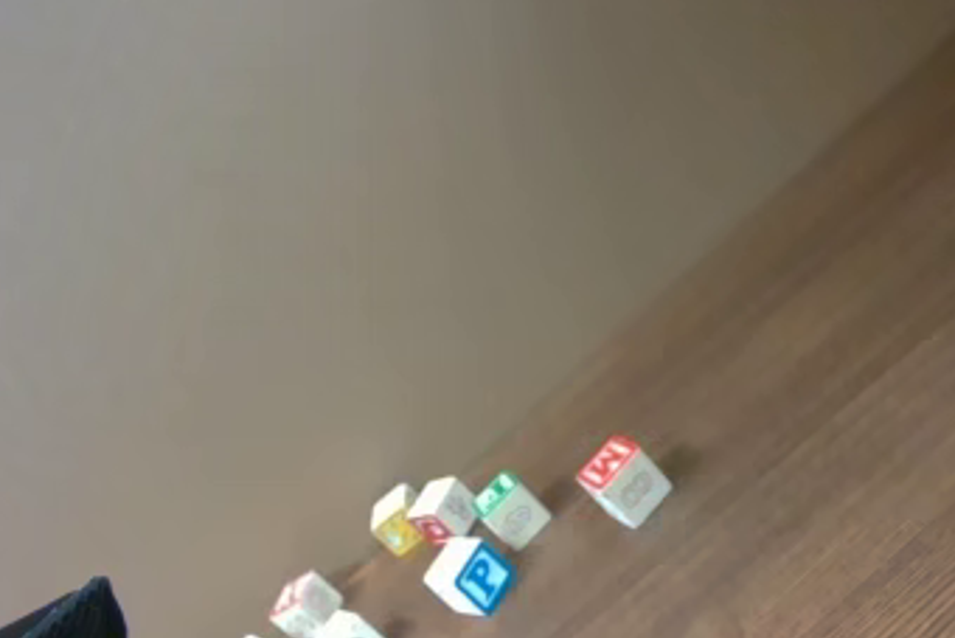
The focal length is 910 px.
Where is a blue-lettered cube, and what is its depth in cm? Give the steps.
Pixel: (470, 574)
Edge pixels: (439, 552), (501, 600)
Apparent span = sqrt((501 - 439)**2 + (600 - 552)**2) = 78 px
Physical span ~ 4.2 cm
Distance from the camera = focal length * physical span / apparent span = 910 * 4.2 / 78 = 49.0 cm
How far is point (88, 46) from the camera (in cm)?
53.1
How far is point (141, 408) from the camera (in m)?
0.59
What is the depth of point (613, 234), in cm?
63.7
